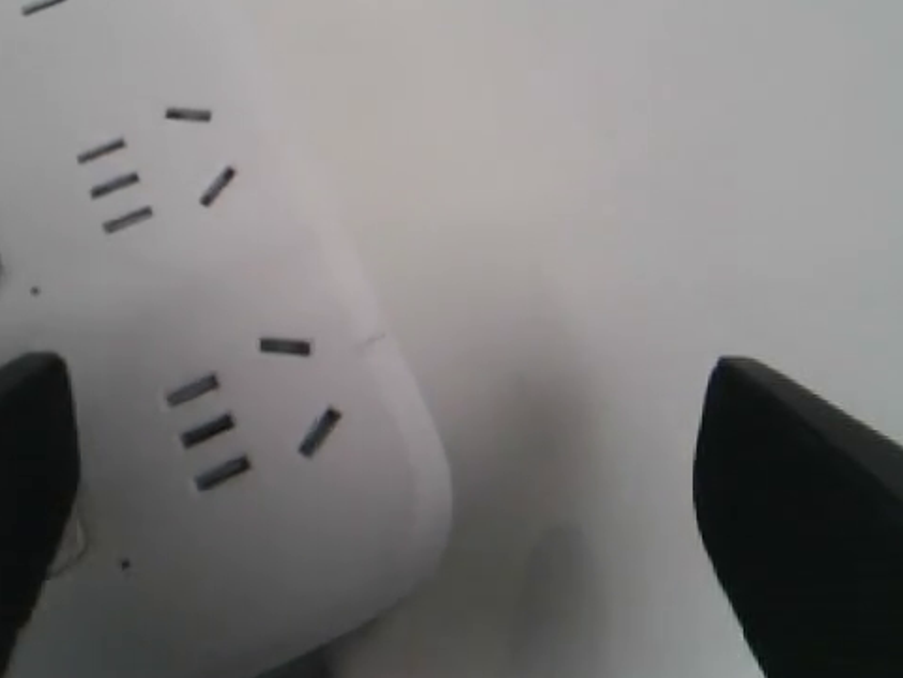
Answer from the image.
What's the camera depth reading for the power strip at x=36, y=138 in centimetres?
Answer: 14.7 cm
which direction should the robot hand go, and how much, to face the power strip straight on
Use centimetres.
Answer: 5.5 cm left / 3.3 cm up
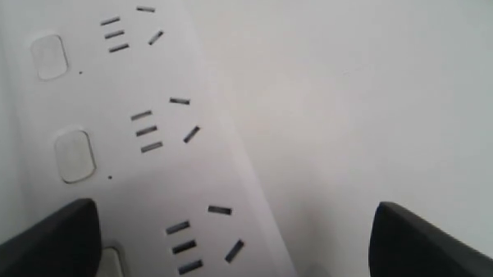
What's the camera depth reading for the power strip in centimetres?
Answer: 12.6 cm
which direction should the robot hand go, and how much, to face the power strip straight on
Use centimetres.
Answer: 3.3 cm left / 3.2 cm up
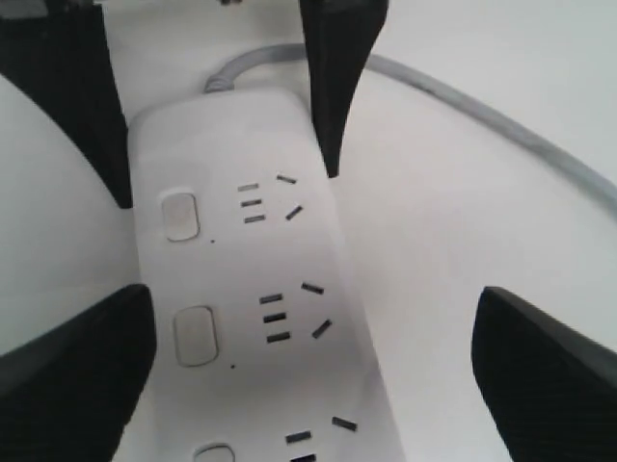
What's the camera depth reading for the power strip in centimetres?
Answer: 14.8 cm
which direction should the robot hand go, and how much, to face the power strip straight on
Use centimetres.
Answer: 1.4 cm left / 2.6 cm down
